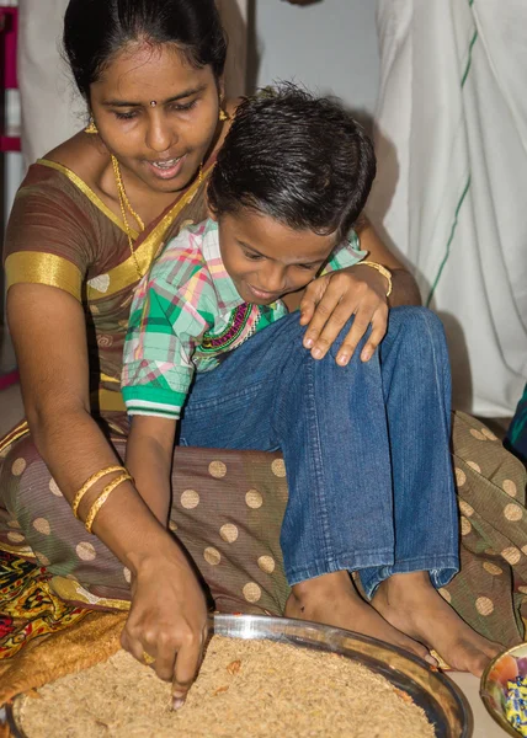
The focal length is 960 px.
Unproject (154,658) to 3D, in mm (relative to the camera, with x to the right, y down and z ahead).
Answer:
(-116, 308, 1018)

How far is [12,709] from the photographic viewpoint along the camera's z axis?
39.2 inches

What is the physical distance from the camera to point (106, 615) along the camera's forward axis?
1.31 metres

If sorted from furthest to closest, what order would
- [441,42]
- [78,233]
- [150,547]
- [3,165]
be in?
[3,165]
[441,42]
[78,233]
[150,547]

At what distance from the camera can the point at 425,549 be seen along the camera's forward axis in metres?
1.33

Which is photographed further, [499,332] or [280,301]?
[499,332]

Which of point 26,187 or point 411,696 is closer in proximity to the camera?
point 411,696

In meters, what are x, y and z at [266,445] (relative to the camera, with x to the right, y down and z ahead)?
(0.00, 0.12, 1.49)

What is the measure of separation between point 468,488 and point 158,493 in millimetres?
511

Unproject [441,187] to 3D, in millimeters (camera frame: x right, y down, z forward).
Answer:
(456, -466, 2457)

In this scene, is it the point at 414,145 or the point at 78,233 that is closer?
the point at 78,233

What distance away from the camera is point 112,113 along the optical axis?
133 centimetres

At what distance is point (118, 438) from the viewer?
57.3 inches

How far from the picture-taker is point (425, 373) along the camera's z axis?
1346 millimetres

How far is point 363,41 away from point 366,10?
0.09 meters

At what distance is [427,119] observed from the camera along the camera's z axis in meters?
2.44

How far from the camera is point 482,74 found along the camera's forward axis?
2488 millimetres

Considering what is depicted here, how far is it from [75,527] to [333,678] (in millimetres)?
483

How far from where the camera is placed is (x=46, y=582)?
1552mm

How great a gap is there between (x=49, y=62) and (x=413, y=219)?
3.30 ft

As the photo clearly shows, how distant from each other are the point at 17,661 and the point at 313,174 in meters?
0.73

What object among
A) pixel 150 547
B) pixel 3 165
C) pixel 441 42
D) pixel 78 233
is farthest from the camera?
pixel 3 165

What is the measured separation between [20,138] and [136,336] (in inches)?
58.7
